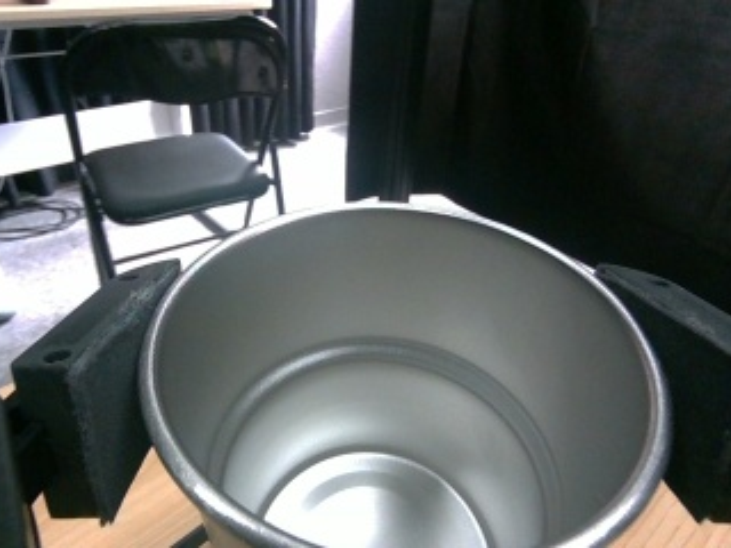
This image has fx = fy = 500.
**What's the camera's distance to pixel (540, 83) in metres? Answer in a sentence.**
Pixel (540, 83) sits about 1.34 metres away.

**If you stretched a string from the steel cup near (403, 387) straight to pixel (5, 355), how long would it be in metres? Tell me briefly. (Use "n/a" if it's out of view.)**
Around 1.40 metres, point to point.

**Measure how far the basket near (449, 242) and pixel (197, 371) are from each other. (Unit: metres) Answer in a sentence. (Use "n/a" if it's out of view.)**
n/a

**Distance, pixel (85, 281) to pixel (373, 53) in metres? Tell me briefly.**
1.08 metres or so.

